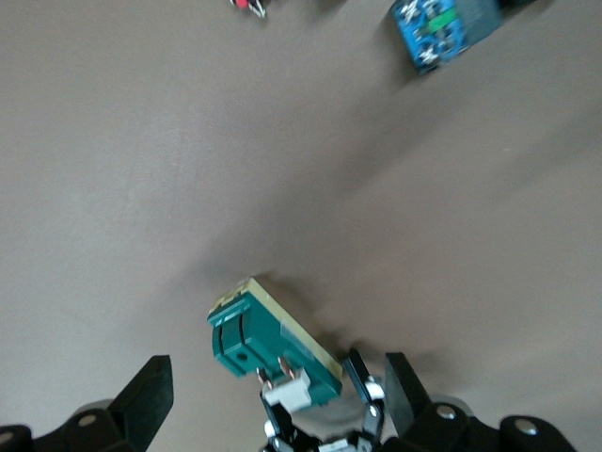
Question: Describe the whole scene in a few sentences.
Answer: A teal electronic component with a pale yellowish edge and metal pins sits on a plain grey surface, near the black jaws at the bottom of the view. At the top right, a blue part with a green patch is partly cut off by the edge of the photo. A small piece with a red spot and some metal just shows at the top edge.

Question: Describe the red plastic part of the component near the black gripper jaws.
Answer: The plastic part of that component is teal green, not red.

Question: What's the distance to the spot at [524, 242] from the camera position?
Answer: 239 mm

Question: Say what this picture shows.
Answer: A wrist or gripper camera looks at a teal electronic component on a grey surface, with black gripper jaws at the bottom and other small parts at the top edge.

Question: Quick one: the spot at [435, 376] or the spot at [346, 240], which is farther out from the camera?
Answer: the spot at [435, 376]

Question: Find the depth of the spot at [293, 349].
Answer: 280 mm

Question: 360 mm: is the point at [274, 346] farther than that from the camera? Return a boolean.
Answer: false

